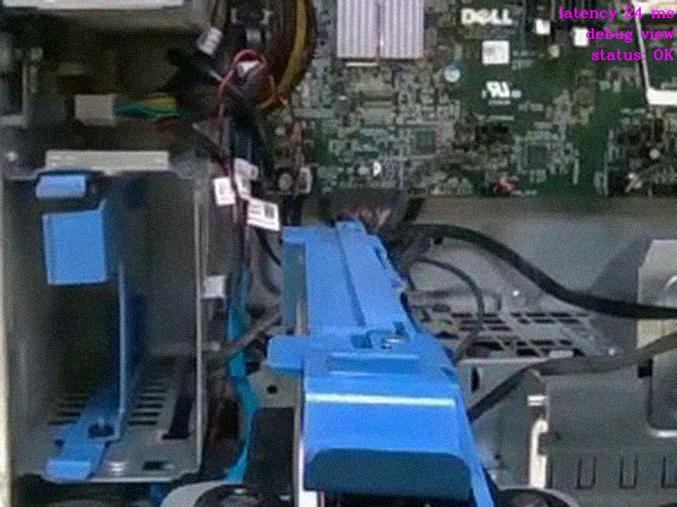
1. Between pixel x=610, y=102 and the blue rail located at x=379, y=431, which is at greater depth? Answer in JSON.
{"answer": "pixel x=610, y=102"}
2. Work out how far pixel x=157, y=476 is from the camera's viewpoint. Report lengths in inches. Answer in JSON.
{"answer_in": 13.4}
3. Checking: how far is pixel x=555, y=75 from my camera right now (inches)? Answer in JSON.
{"answer_in": 18.7}
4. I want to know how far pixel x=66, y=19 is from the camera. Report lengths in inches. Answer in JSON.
{"answer_in": 13.7}
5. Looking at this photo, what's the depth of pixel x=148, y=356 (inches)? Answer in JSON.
{"answer_in": 18.2}
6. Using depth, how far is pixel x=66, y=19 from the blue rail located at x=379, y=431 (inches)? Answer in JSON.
{"answer_in": 11.3}
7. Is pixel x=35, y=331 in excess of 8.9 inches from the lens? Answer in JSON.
{"answer": true}
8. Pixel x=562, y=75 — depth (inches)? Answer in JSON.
{"answer_in": 18.7}
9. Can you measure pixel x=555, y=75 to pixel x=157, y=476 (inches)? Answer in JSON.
{"answer_in": 11.3}
